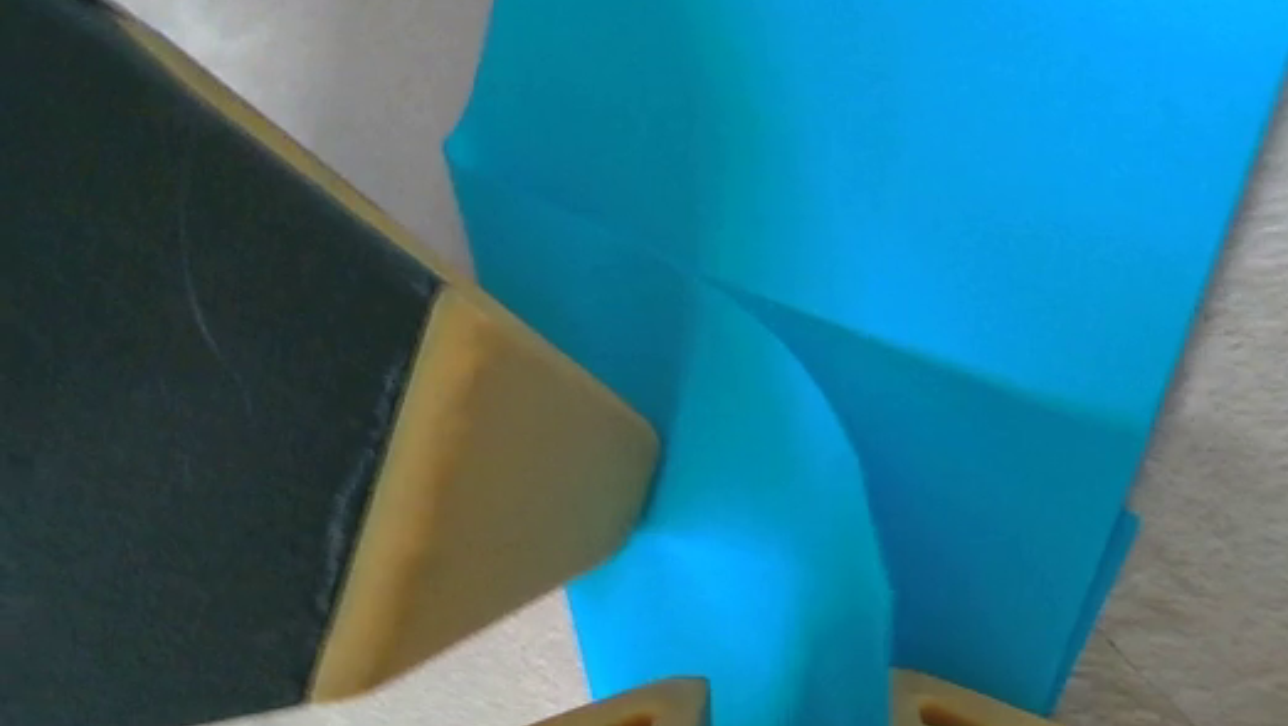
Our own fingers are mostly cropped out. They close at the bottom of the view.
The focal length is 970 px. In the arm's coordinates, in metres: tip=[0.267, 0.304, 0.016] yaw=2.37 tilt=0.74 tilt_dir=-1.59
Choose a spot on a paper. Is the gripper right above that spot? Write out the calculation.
Paper: at (988, 77)
Going straight down, the gripper lands at: (795, 715)
Gap right in the picture ≈ 0.019 m
Gap up in the picture ≈ 0.059 m
Picture right, in the arm's axes = (cos(yaw), sin(yaw)) = (cos(2.37), sin(2.37)) = (-0.717, 0.697)
Picture up, in the arm's axes = (-sin(yaw), cos(yaw)) = (-0.697, -0.717)
Move = gap right * picture right + gap up * picture up = 0.019 * (-0.717, 0.697) + 0.059 * (-0.697, -0.717) = (-0.055, -0.029) m
Target = tip + move = (0.267, 0.304) + (-0.055, -0.029) = (0.212, 0.275) m
Length of the move = sqrt((-0.055)^2 + (-0.029)^2) = 0.062 m
Lined up (within 0.02 m)? 0.062 >= 0.02, so no
